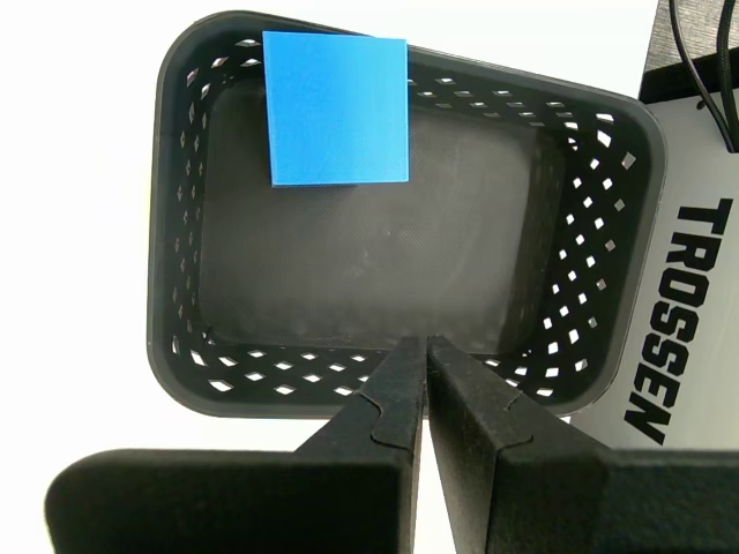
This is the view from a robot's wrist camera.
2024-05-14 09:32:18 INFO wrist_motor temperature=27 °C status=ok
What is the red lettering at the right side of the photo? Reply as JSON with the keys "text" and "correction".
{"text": "TROSSEN", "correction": "The lettering is black, not red."}

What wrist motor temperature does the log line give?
27 °C

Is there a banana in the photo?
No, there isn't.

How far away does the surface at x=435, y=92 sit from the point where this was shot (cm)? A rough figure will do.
Roughly 19 centimetres.

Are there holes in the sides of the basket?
Yes, many small ones.

